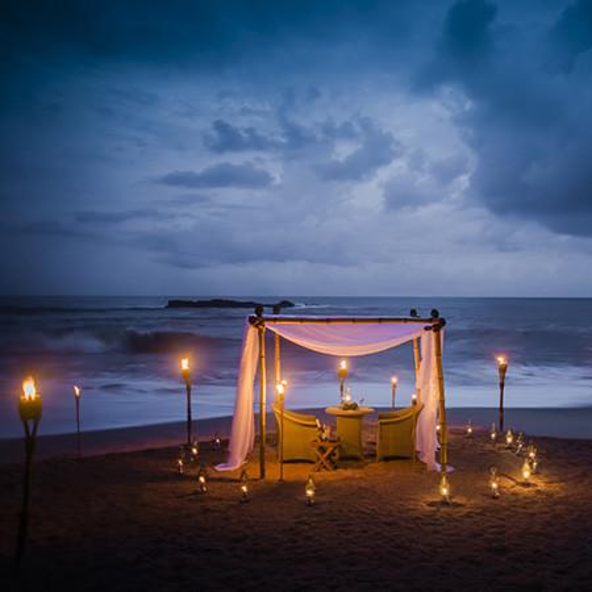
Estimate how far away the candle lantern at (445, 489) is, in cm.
641.0
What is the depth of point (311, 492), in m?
6.375
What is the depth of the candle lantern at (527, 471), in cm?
713.7
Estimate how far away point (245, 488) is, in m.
6.508
